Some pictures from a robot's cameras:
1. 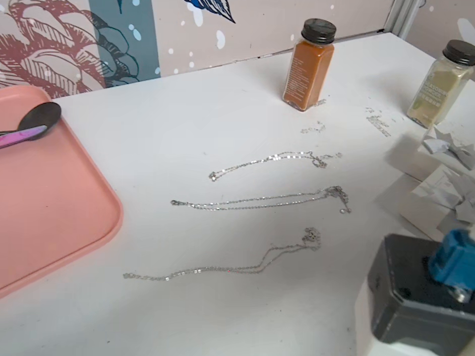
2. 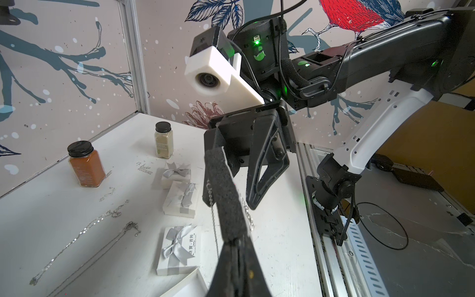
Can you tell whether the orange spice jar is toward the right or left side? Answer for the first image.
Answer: right
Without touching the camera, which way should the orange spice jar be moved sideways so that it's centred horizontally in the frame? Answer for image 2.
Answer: right
